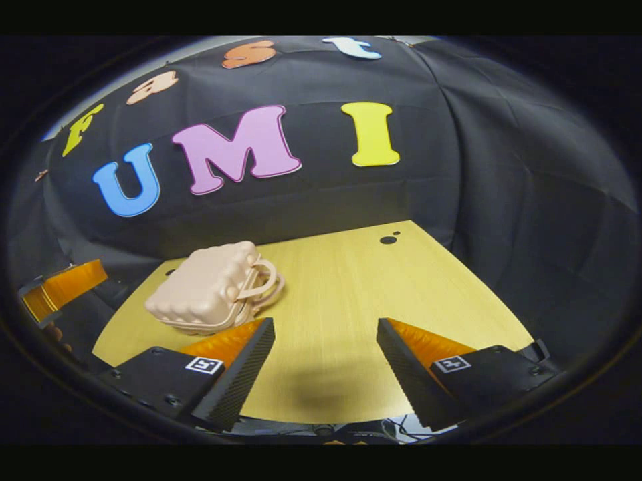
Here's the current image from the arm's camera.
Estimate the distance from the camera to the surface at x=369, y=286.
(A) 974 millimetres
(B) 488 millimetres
B
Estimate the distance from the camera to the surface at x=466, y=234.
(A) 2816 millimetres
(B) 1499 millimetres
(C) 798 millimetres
C
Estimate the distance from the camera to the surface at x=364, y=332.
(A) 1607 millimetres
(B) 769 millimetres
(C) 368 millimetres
C
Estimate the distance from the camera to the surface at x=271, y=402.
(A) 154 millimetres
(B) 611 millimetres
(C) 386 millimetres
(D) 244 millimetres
D
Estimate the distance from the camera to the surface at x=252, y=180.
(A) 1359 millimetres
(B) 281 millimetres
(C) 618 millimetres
C
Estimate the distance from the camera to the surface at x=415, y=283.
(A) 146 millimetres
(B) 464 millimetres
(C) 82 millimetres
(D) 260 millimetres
B
